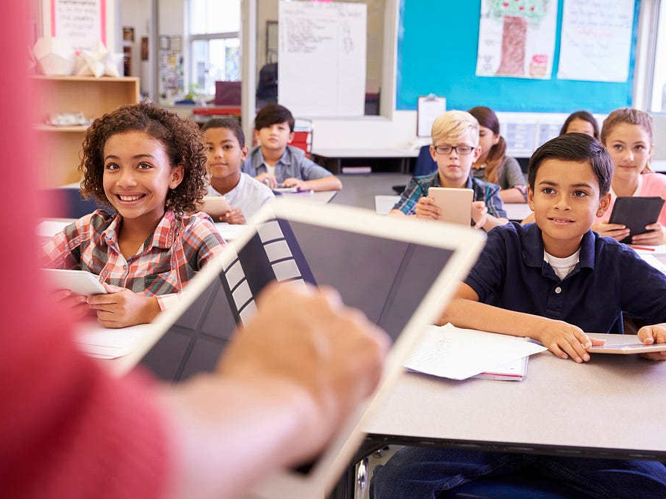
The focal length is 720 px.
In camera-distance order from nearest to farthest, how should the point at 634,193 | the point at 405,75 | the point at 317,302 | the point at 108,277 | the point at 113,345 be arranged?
1. the point at 317,302
2. the point at 113,345
3. the point at 108,277
4. the point at 634,193
5. the point at 405,75

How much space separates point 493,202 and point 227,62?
272 inches

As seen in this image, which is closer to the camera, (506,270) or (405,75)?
(506,270)

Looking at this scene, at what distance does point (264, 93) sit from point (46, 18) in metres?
2.31

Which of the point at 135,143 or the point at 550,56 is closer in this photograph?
the point at 135,143

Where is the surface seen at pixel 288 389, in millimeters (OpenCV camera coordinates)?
(-22, 70, 361)

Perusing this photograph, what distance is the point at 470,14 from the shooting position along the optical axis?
22.8ft

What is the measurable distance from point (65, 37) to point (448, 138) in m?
2.83

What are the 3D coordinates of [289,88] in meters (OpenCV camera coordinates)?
(-0.41, -1.49, 6.63)

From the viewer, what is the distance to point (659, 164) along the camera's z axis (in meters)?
6.08

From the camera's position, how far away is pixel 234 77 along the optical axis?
936 centimetres

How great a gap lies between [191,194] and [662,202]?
192 centimetres

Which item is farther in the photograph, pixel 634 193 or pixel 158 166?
pixel 634 193

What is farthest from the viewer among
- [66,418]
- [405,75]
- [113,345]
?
[405,75]

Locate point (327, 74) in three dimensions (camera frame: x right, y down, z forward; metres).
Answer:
(-0.05, -1.63, 6.69)

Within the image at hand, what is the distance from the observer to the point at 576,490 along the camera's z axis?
1522 mm

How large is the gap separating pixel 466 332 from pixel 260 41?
5.35 meters

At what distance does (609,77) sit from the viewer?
738 cm

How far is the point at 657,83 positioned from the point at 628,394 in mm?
6945

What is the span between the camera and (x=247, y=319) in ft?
1.84

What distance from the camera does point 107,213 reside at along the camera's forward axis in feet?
6.73

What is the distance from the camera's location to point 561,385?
1.45 m

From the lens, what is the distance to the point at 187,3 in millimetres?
9929
